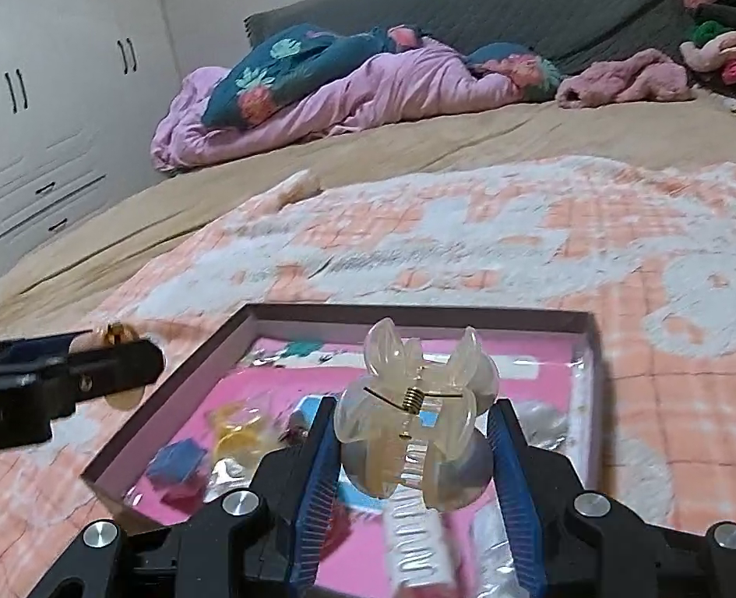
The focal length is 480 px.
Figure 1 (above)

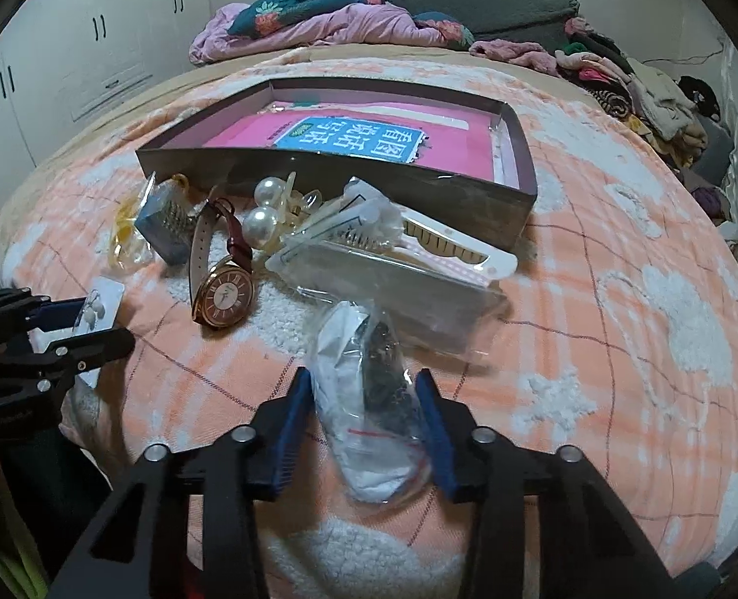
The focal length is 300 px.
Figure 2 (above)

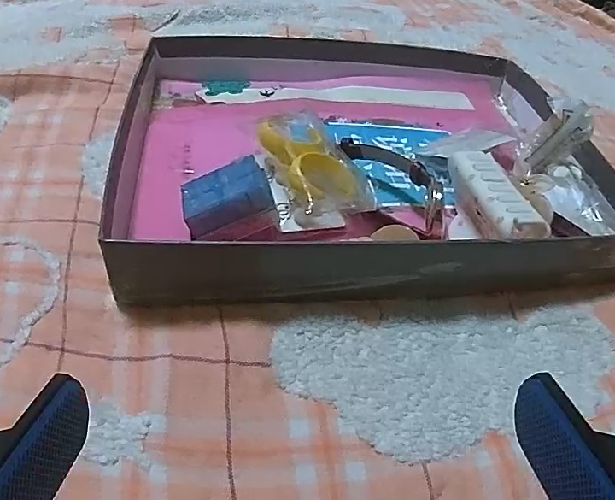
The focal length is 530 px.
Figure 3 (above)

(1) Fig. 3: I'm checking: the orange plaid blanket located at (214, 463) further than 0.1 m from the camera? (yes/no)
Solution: Yes
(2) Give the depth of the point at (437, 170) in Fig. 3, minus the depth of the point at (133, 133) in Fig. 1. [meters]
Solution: -2.13 m
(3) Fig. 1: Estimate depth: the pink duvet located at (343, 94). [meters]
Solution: 1.48 m
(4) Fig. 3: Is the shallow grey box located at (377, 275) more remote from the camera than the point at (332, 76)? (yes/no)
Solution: No
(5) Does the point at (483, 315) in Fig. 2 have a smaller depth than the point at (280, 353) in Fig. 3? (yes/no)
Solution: Yes
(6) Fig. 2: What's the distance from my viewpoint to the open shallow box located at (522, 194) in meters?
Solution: 0.13 m
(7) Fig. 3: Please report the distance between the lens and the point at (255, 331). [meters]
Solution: 0.23 m
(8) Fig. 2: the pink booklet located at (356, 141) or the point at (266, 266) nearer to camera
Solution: The point at (266, 266)
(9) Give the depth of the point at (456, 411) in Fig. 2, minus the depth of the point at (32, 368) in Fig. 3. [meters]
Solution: -0.11 m
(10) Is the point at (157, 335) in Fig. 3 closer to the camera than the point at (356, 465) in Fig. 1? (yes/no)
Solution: No
